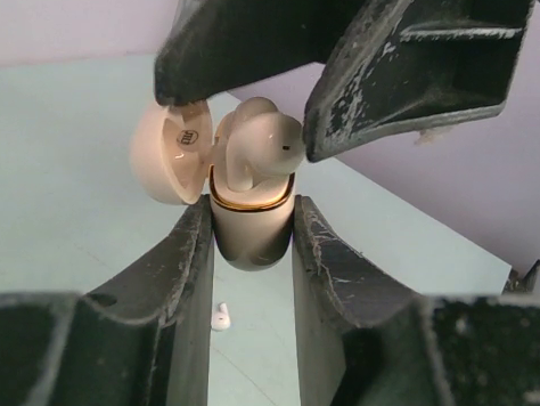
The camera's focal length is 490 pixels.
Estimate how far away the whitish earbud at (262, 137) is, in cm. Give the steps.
Real size ≈ 1.6 cm
Endpoints: (261, 113), (266, 178)
Size in pixels = √((266 − 261)² + (178 − 113)²) = 65 px
Distance from the camera = focal length × real size ÷ size in pixels = 490 × 1.6 ÷ 65 = 12.1 cm
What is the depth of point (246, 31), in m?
0.137
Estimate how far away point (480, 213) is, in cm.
72.6
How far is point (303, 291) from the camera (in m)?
0.103
